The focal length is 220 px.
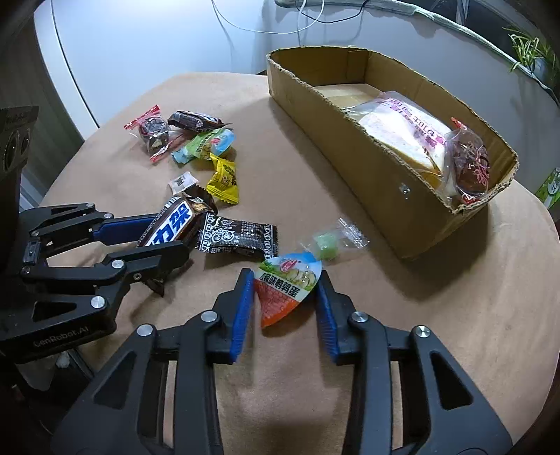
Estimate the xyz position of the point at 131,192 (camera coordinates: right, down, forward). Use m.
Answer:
(-0.147, -0.028, 0.173)

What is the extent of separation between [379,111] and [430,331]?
16.4cm

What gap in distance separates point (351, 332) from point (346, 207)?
10.1 cm

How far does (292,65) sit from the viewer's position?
225 mm

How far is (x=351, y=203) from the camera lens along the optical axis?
156mm

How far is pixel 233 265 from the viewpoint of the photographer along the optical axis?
0.437 feet

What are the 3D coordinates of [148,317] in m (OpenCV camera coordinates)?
(-0.088, 0.065, 0.113)

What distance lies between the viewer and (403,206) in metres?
0.10

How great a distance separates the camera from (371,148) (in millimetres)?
106

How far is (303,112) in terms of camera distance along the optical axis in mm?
172

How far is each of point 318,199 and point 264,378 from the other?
0.416 ft

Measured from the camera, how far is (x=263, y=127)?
0.21 meters

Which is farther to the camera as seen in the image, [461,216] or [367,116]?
[367,116]

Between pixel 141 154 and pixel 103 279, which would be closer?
pixel 103 279

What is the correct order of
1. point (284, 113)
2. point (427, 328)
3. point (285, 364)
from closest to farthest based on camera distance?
1. point (427, 328)
2. point (285, 364)
3. point (284, 113)

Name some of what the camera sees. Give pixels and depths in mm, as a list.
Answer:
- egg pack (287, 284): 107 mm

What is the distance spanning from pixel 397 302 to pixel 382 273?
0.02 meters

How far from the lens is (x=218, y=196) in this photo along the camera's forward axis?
0.15 meters
